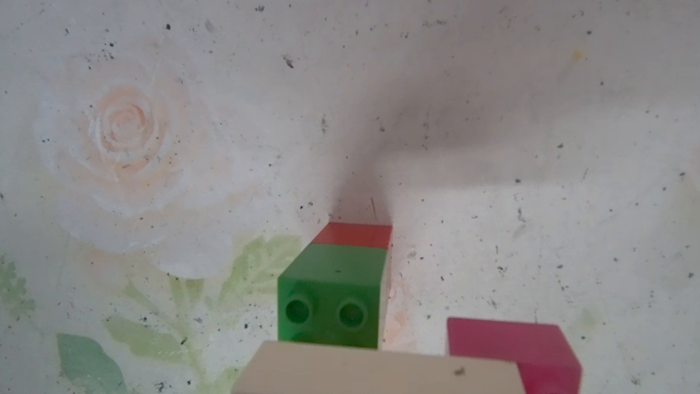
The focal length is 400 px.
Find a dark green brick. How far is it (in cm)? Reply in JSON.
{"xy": [331, 286], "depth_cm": 12.2}
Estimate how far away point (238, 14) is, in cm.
18.3
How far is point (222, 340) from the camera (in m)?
0.214
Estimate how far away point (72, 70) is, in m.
0.194
